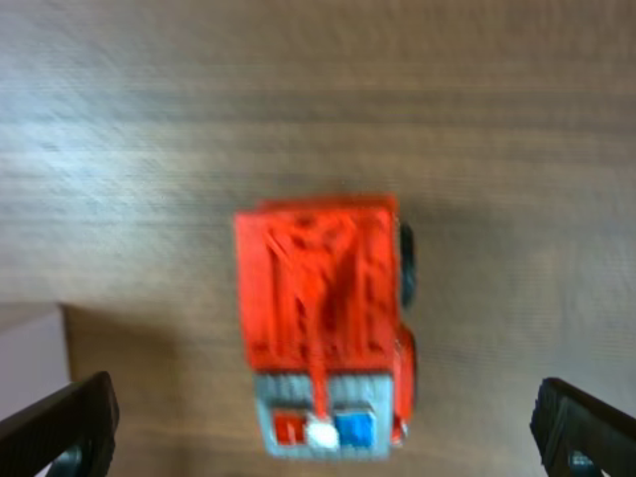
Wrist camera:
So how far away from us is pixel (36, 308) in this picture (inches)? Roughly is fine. 8 in.
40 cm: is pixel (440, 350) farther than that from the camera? No.
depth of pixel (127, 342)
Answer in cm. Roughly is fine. 21 cm.
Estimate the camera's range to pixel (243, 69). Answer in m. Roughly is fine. 0.18 m.
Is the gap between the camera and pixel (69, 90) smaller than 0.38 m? Yes.
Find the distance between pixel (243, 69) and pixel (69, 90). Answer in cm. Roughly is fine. 8 cm.
